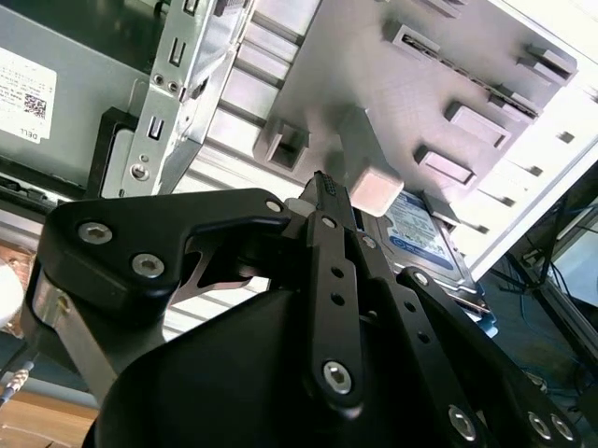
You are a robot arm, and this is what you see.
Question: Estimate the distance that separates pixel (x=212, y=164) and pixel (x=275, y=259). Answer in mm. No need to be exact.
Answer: 277 mm

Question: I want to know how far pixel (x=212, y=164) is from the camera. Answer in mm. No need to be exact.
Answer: 371 mm

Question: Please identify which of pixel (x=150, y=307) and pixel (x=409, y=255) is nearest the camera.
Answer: pixel (x=150, y=307)

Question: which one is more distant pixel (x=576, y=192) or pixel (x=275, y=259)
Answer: pixel (x=576, y=192)

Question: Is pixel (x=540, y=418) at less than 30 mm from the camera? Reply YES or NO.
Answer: NO

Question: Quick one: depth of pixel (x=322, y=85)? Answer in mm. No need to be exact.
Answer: 323 mm

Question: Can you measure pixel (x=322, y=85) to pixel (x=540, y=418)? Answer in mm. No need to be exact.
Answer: 294 mm

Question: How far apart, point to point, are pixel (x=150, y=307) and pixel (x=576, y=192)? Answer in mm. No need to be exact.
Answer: 1497 mm

